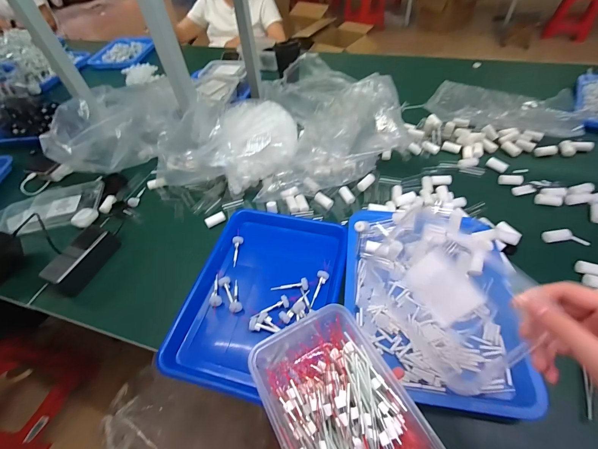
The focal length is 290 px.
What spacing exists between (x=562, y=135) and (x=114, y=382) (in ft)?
5.33

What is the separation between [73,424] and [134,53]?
5.071 feet

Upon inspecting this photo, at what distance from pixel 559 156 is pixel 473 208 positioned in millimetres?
352

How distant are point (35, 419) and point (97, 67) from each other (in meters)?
1.37

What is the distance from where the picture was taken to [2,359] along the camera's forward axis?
81.8cm

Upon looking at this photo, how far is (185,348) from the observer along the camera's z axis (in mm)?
463

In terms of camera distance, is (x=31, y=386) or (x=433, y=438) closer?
(x=433, y=438)

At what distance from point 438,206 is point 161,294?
0.67 metres

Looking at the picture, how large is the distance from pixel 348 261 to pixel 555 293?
11.84 inches

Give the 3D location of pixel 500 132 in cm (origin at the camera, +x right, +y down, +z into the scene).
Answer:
(53.3, -24.4, 75.9)

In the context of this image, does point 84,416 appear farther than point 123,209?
Yes

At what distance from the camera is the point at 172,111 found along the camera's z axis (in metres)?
0.78

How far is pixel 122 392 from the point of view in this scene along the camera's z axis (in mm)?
992

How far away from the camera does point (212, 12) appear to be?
1562 millimetres

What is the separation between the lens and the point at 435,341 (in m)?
0.44

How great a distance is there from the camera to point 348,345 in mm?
298

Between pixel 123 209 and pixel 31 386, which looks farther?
pixel 31 386

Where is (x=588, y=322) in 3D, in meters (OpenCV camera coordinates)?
(0.236, 0.080, 0.234)

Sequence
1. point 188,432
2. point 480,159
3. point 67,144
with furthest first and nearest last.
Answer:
1. point 188,432
2. point 480,159
3. point 67,144

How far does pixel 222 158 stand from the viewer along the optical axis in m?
0.63

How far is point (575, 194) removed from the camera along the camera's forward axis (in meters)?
0.61

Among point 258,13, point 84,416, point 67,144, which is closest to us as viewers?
point 67,144

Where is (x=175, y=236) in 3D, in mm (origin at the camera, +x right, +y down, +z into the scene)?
(-304, 30, 709)
